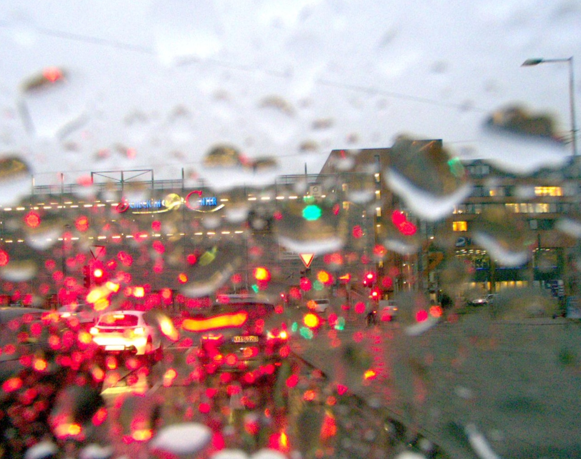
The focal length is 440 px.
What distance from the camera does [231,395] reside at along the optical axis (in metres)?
7.80

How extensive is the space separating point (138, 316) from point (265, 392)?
579 centimetres

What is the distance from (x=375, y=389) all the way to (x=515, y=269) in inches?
1579

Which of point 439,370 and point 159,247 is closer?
point 439,370

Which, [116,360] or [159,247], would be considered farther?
[159,247]

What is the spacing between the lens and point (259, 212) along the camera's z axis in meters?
21.8

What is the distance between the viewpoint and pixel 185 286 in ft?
243

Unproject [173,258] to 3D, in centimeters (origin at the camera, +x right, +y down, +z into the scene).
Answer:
(-2052, 488, 7450)

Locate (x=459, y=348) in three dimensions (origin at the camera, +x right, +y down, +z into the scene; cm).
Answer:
(448, 321, 1226)

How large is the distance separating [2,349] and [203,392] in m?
4.12

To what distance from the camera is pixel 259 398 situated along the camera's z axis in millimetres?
7820

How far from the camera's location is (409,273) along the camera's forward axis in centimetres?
5975

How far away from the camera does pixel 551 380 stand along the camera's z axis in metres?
7.54

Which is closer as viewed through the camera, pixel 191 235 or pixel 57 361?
pixel 57 361

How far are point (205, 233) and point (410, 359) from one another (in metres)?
67.5

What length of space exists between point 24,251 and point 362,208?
7089cm

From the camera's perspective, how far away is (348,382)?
8.31 meters

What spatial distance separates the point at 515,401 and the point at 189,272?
71525mm

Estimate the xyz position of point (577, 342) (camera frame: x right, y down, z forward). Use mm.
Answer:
(7295, 2953, 12134)

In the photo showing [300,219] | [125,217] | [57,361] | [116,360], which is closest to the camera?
[57,361]

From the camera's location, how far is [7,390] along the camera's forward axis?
4.04 meters

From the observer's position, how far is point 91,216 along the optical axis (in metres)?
19.6

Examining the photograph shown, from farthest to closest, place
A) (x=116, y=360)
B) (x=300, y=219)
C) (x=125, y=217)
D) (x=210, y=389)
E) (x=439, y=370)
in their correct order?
(x=300, y=219) → (x=125, y=217) → (x=116, y=360) → (x=439, y=370) → (x=210, y=389)
